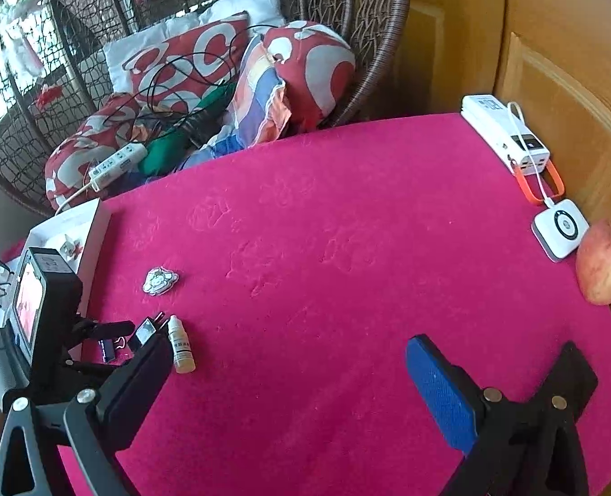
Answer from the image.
Can you tell how far the surface at (275, 241) is from the camera? I need it in cm. Number only.
Answer: 29.8
The surface at (407, 383): less than 30 cm from camera?
Answer: Yes
How far would I have to move to get from the surface at (142, 73) to the surface at (402, 49) in a straight line? I need it in cm. Number only.
Answer: 67.6
Which is farther from the spot the photo was taken from, the surface at (136, 281) or the surface at (368, 92)?
Answer: surface at (368, 92)
